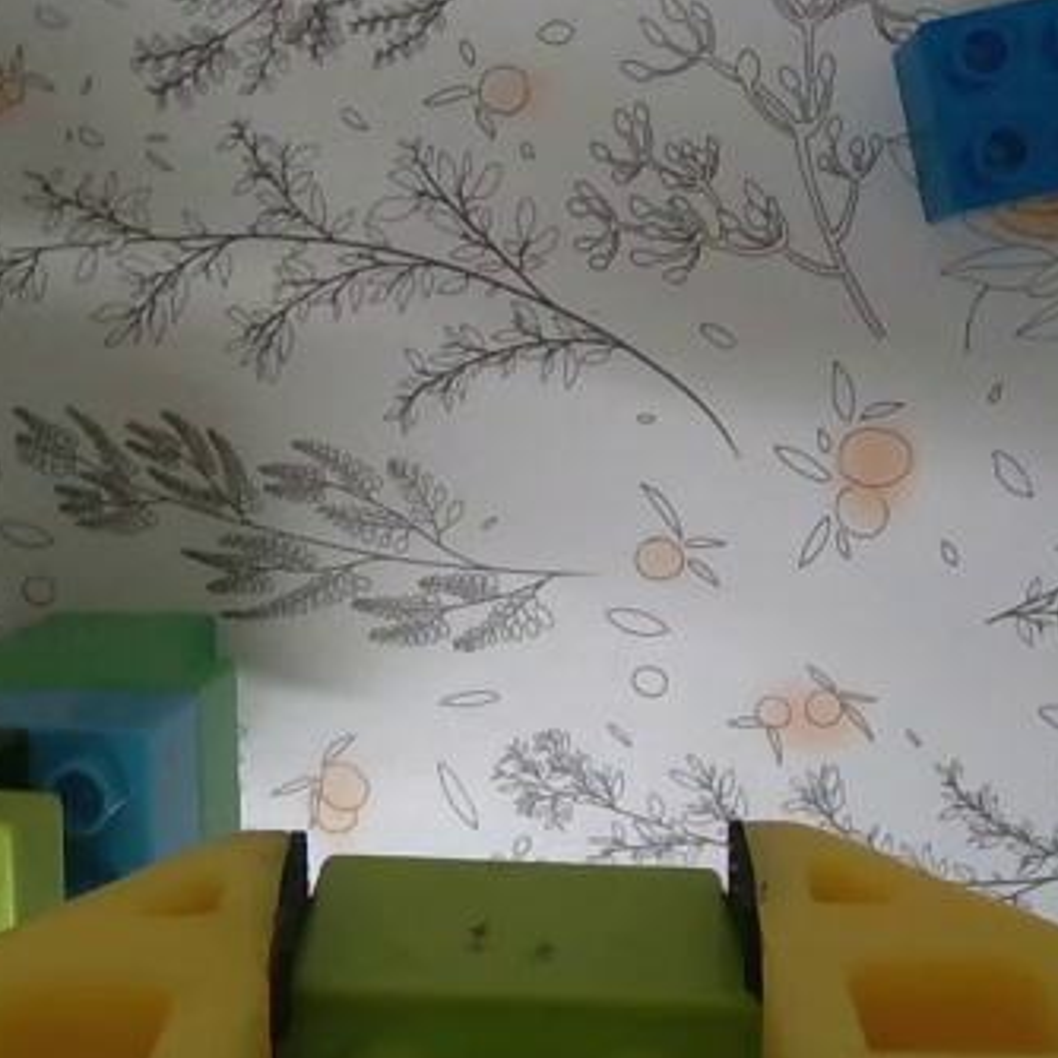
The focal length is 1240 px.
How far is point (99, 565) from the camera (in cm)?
23.6
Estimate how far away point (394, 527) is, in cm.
23.0
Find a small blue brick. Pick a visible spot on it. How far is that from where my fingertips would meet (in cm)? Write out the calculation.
Where the fingertips would meet: pixel (509, 894), depth ~ 9.3 cm
Small blue brick: pixel (1021, 96), depth ~ 19.8 cm
Forward = object depth - fingertip depth = 19.8 - 9.3 = 10.5 cm
Right of the fingertips ~ 8.4 cm
Down from the fingertips ~ -8.8 cm
Total distance = sqrt(forward**2 + right**2 + down**2) = sqrt(10.5**2 + 8.4**2 + (-8.8)**2) = 16.1 cm
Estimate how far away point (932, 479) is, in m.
0.221
